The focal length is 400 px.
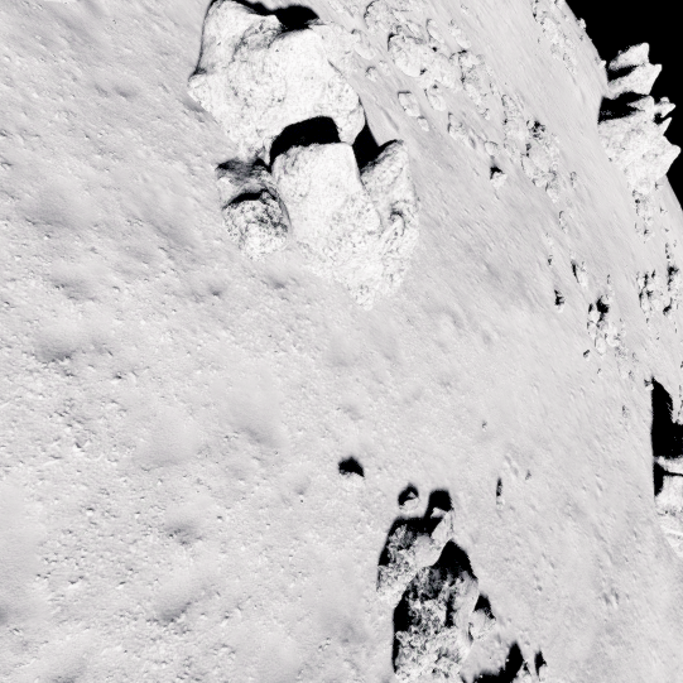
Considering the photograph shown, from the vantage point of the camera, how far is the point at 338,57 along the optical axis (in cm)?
927

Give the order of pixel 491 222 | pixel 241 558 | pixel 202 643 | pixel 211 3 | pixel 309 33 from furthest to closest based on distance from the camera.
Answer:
pixel 491 222, pixel 211 3, pixel 309 33, pixel 241 558, pixel 202 643

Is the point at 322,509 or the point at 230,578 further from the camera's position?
the point at 322,509

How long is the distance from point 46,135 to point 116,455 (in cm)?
535

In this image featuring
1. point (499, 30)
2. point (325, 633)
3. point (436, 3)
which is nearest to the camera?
point (325, 633)

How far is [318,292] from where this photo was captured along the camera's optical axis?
9.42 meters

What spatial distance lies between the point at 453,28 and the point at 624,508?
71.1 feet

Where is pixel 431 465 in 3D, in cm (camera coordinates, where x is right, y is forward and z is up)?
(232, 1042, -323)

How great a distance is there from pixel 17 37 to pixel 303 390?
7.87 metres

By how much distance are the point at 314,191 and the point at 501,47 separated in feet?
60.4

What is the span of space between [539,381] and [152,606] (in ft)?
46.5

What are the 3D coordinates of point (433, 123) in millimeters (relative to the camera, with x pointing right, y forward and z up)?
(3339, 15015, 7912)

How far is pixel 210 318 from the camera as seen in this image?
7.50 metres

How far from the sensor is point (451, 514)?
10012 mm

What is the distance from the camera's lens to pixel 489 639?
10061mm

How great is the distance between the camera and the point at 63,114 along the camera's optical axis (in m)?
6.96

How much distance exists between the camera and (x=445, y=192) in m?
14.3

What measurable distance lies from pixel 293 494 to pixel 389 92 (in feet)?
42.7

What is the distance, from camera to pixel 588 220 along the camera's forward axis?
2238cm

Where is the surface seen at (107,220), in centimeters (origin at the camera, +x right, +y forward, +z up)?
(-398, 688, 205)

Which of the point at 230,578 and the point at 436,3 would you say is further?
the point at 436,3

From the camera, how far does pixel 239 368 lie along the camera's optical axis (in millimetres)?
7622

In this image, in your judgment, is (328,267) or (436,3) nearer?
(328,267)
